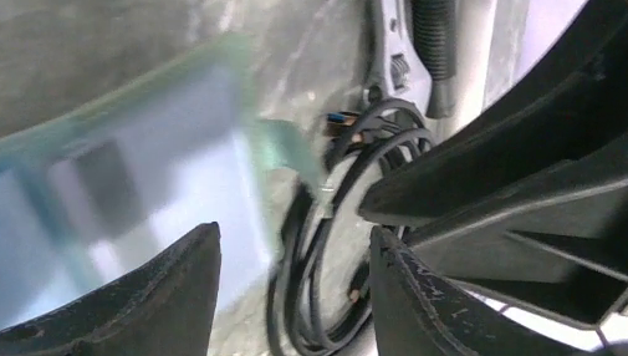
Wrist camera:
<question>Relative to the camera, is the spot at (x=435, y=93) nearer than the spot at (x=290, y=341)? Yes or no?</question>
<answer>no</answer>
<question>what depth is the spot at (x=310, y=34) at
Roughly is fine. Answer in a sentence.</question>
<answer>The image puts the spot at (x=310, y=34) at a depth of 236 millimeters.</answer>
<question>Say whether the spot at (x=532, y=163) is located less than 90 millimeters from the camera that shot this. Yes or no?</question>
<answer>no</answer>
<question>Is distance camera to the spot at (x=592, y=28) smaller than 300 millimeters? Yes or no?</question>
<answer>yes</answer>
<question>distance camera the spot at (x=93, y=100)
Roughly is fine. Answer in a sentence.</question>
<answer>The distance between the camera and the spot at (x=93, y=100) comes out to 151 millimeters.</answer>
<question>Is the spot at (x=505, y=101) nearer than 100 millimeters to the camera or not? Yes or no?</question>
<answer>no</answer>
